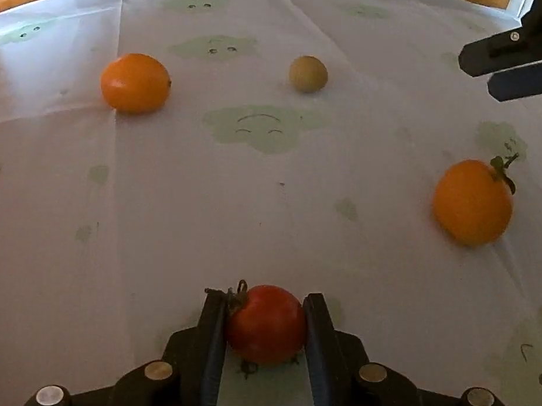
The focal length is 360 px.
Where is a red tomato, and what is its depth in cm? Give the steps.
Location: (266, 331)
Edges: (247, 362), (292, 294)
Size in the image = sqrt((292 - 247)**2 + (362 - 294)**2) = 82 px
Physical size ~ 2.5 cm
Depth = focal length * physical size / size in the image = 360 * 2.5 / 82 = 11.0 cm
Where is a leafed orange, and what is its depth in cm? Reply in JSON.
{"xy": [473, 202], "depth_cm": 14.0}
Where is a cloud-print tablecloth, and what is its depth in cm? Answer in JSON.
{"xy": [277, 176], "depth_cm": 17.2}
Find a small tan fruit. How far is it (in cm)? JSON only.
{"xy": [307, 74], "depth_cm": 20.6}
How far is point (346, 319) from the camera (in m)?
0.13
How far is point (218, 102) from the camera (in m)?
0.20
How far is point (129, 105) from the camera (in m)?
0.18
